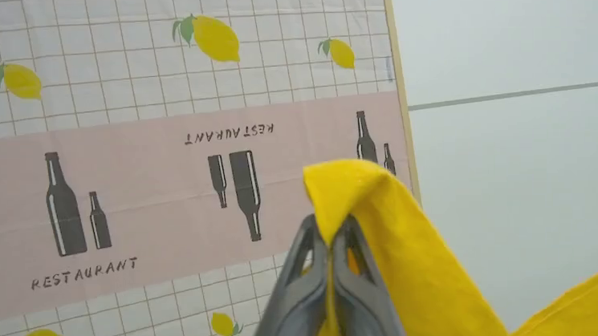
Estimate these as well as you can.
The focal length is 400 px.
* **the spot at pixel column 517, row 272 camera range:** 1.115 meters
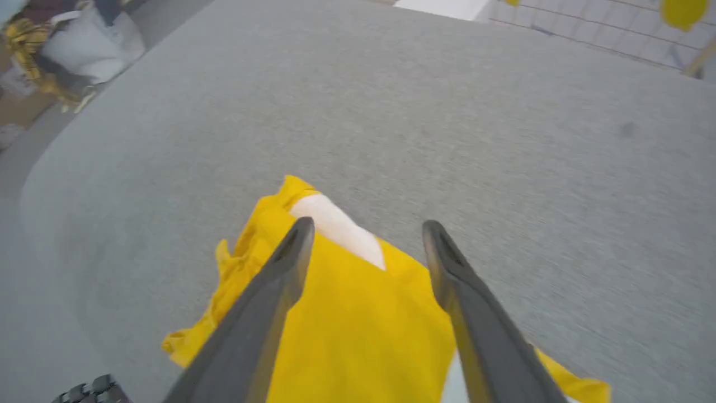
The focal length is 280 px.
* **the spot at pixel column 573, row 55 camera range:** 0.244 meters
